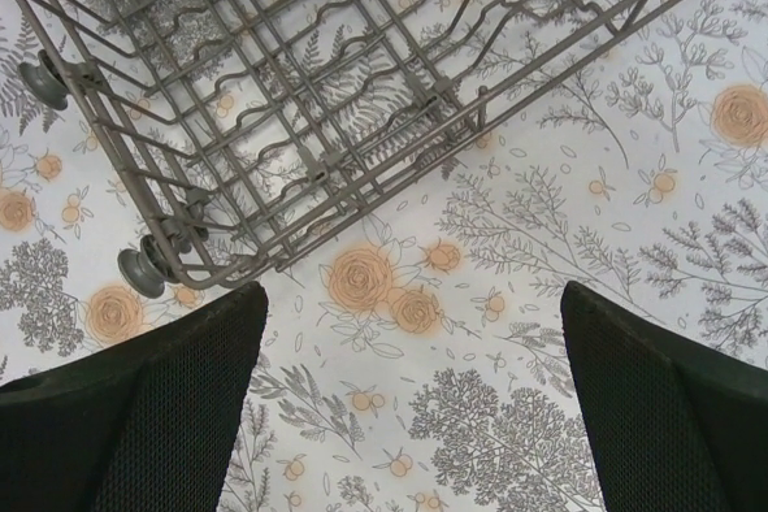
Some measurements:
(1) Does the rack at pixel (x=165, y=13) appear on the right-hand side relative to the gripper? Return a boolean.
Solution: False
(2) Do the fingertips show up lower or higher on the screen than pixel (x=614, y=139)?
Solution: Lower.
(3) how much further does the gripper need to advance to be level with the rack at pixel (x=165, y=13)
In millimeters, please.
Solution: 262 millimeters.
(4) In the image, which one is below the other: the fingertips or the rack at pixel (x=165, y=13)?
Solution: The fingertips.
